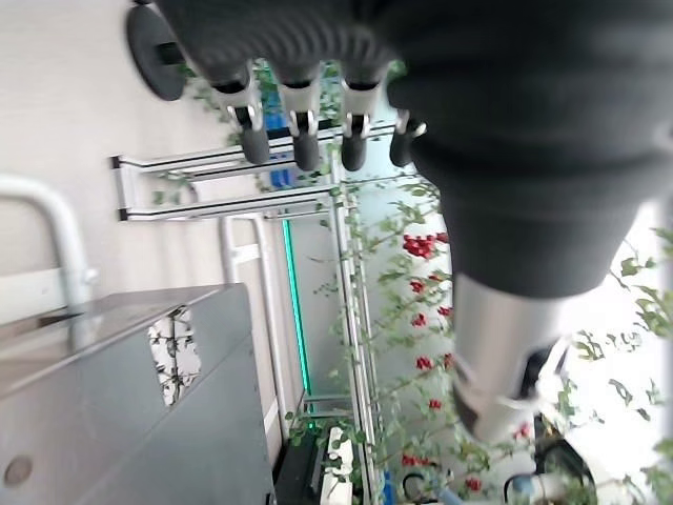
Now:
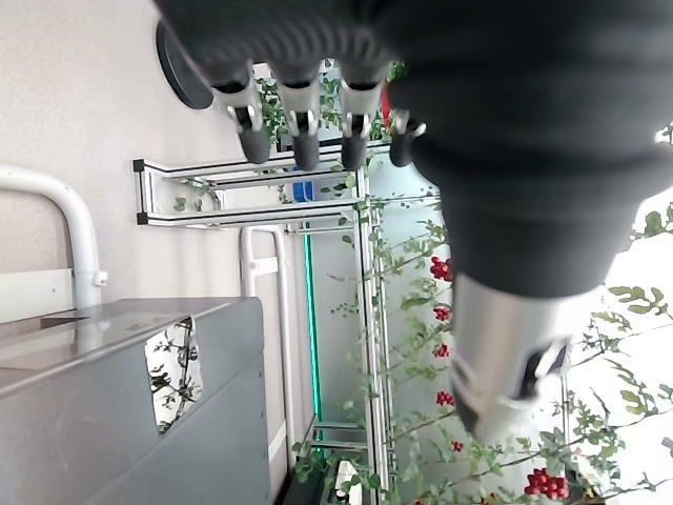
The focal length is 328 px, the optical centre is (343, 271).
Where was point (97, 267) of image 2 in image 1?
[85, 265]
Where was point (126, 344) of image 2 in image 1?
[131, 332]
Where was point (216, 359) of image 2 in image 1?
[209, 341]
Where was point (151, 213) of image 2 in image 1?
[131, 208]
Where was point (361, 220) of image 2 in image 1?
[336, 205]
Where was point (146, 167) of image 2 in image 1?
[123, 163]
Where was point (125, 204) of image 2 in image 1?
[105, 202]
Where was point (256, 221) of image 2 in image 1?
[236, 210]
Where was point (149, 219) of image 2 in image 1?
[130, 215]
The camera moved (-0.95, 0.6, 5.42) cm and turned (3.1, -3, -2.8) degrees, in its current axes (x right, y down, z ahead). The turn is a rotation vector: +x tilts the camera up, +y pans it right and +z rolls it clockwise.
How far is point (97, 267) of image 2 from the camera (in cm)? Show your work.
Match in image 1: (85, 265)
Lens distortion: small
Without the rotation = (85, 265) rotated by (-3.1, 3, 2.8) degrees = (112, 271)
Parallax in x = 112 - 97 = 15 px
Pixels from centre = 112 - 343 = -231 px
Depth = (focal length · move right - pixels from centre · move ahead) / parallax = (328 · (-0.95) - (-231) · 5.42) / 15 = (-311.6 - (-1252.02)) / 15 = 940.42 / 15 = 62.7 cm
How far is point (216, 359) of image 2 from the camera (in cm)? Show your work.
Match in image 1: (209, 341)
Lens distortion: small
Without the rotation = (209, 341) rotated by (-3.1, 3, 2.8) degrees = (223, 352)
Parallax in x = 223 - 216 = 7 px, too small to triangulate
Depth by eye ≈ 44.4 cm
